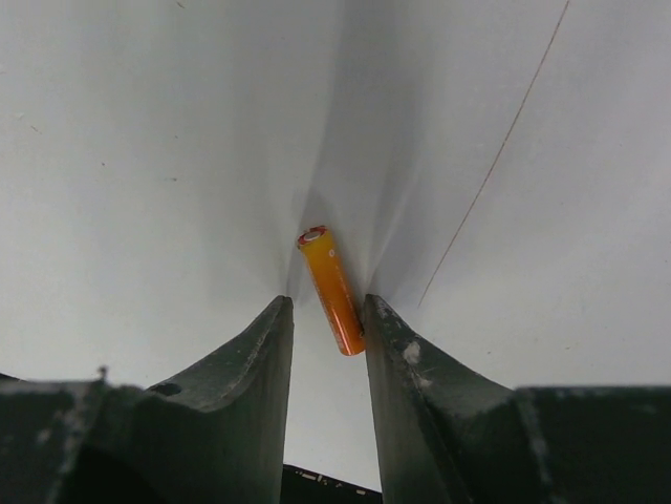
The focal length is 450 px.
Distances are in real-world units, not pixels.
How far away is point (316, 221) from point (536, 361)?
0.291ft

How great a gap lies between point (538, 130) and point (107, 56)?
4.76 inches

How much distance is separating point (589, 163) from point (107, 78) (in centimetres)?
13.8

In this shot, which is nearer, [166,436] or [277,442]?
[166,436]

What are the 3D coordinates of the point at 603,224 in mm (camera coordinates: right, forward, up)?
(77, 130, 8)

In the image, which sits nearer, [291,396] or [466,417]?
[466,417]

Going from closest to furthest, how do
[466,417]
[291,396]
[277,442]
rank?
[466,417] < [277,442] < [291,396]

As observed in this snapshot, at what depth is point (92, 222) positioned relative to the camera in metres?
0.150

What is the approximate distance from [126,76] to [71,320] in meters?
0.096

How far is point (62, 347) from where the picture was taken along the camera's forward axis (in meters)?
0.176

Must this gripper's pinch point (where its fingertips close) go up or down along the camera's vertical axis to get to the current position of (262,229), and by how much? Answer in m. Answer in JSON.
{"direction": "up", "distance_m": 0.025}

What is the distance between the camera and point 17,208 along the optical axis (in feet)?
0.494

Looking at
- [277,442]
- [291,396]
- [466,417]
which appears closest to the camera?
[466,417]

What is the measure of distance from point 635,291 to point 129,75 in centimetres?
16.3

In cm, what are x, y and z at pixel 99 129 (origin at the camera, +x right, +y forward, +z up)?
(-7.2, 13.5, 3.7)

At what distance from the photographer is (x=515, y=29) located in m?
0.112

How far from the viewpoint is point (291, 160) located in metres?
0.133

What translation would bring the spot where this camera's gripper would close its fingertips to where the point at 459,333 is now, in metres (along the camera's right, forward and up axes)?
(0.044, 0.002, -0.010)

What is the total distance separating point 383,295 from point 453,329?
0.027m

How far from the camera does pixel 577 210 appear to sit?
0.424 ft

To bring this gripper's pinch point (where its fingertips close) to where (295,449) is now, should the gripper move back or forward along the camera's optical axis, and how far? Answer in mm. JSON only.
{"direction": "forward", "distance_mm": 37}

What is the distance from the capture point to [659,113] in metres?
0.116

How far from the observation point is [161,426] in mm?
41

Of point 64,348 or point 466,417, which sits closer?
point 466,417

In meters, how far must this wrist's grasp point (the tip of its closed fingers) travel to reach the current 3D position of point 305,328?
0.015

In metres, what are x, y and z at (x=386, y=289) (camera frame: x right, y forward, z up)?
(0.017, 0.148, -0.012)

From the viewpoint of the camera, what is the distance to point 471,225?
135mm
